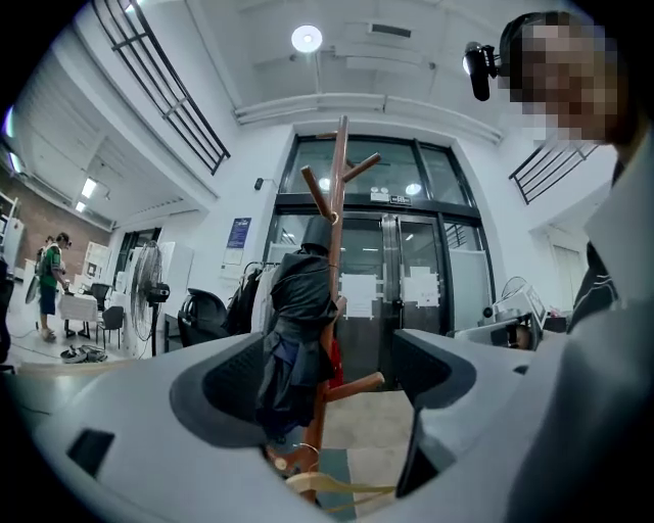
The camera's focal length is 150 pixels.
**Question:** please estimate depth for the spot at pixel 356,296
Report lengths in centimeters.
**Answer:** 183.9

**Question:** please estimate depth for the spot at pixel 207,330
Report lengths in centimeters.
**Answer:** 53.0

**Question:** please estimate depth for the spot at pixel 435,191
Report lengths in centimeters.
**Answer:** 225.8

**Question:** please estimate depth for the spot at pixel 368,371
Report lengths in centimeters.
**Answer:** 160.7

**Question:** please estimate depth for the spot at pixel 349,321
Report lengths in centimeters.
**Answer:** 177.2

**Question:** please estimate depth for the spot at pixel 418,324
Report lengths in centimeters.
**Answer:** 169.1

